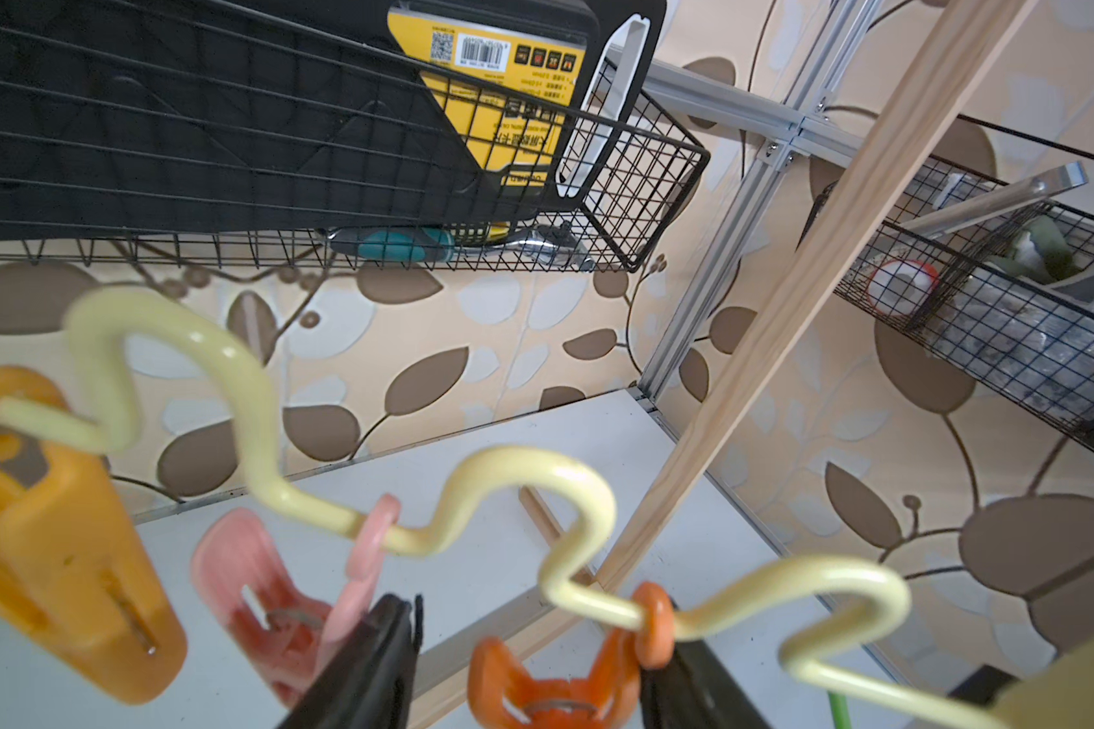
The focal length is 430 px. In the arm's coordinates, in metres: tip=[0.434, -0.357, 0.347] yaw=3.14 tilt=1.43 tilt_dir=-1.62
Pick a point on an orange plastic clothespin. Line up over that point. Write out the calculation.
Orange plastic clothespin: at (552, 696)
Spot straight below the gripper: (527, 615)
Offset right in the picture ≈ 0.011 m
Offset up in the picture ≈ -0.008 m
Picture right, in the arm's axes = (cos(yaw), sin(yaw)) = (cos(3.14), sin(3.14)) = (-1.000, 0.002)
Picture up, in the arm's axes = (-sin(yaw), cos(yaw)) = (-0.002, -1.000)
Move = offset right × picture right + offset up × picture up = 0.011 × (-1.000, 0.002) + (-0.008) × (-0.002, -1.000) = (-0.011, 0.008) m
New position = tip + move = (0.434, -0.357) + (-0.011, 0.008) = (0.423, -0.349) m
Length of the move = √((-0.011)² + 0.008²) = 0.014 m
Lined up before moving (within 0.02 m)? 0.014 < 0.02, so yes
